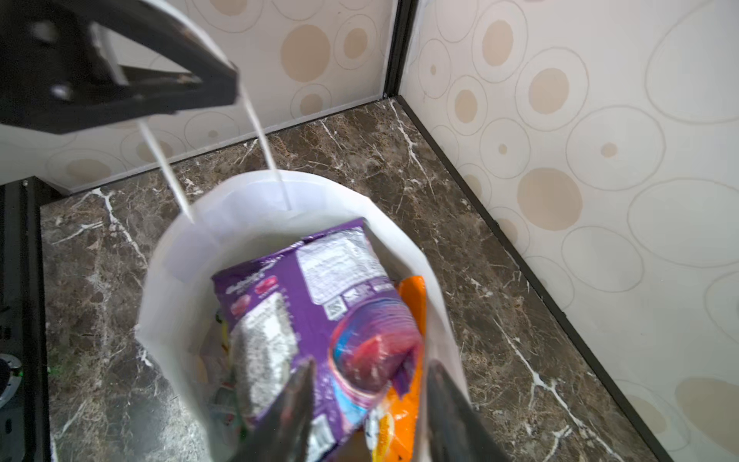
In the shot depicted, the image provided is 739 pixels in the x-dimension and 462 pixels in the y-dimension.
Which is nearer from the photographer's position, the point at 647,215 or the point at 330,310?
the point at 330,310

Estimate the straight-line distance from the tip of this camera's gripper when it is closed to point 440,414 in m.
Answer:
0.034

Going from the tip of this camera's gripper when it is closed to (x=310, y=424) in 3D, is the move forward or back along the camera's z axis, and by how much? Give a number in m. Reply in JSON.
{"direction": "back", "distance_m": 0.022}

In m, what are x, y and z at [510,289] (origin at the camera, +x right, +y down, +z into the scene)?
(0.252, 0.101, 0.462)

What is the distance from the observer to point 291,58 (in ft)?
1.666

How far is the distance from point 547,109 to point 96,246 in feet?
2.396

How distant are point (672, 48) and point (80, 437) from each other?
780 millimetres

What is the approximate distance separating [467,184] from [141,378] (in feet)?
2.089

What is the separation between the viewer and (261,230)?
22.5 cm

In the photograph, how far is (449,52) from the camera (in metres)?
0.497

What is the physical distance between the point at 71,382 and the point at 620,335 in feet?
2.605

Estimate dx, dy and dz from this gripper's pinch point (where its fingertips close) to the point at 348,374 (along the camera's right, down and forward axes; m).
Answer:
(-0.010, 0.025, 0.049)

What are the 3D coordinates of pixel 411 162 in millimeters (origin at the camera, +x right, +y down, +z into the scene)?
(91, -134, 558)

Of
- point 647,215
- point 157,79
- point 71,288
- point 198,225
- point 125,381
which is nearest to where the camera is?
point 157,79

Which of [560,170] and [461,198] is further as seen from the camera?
[461,198]

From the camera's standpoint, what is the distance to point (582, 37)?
1.040ft

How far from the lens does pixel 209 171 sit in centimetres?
49.5

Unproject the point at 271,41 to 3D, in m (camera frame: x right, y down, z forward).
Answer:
(-0.178, -0.319, 0.467)

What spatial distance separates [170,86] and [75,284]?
459mm

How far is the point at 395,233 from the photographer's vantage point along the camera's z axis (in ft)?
0.623

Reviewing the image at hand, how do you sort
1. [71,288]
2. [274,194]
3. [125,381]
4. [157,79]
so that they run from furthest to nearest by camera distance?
[71,288], [125,381], [274,194], [157,79]

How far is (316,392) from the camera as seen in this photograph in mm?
146

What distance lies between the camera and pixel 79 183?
0.494 metres

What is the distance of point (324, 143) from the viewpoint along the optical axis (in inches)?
21.80

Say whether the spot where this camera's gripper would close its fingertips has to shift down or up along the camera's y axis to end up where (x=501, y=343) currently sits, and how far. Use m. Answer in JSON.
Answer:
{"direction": "down", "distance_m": 0.124}

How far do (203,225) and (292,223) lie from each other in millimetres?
69
